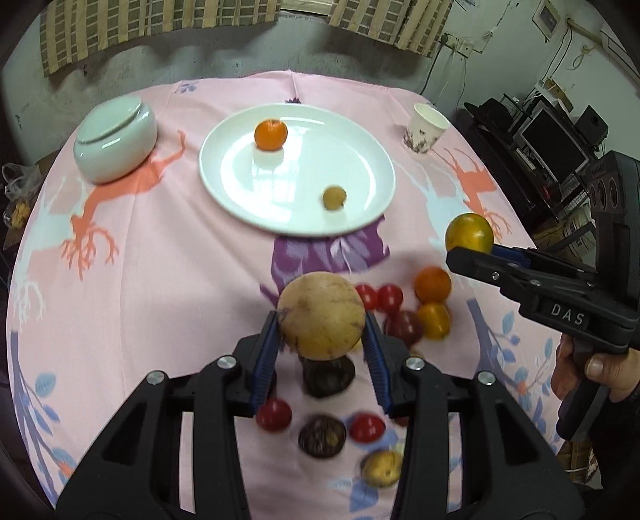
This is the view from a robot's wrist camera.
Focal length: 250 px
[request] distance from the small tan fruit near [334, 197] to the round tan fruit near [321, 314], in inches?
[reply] 7.8 in
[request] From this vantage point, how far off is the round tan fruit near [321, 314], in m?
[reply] 0.099 m
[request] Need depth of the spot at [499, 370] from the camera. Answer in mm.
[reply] 244 mm
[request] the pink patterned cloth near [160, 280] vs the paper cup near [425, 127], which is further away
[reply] The paper cup
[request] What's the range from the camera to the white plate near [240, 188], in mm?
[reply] 276 mm
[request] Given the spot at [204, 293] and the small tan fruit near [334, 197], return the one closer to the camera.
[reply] The spot at [204, 293]
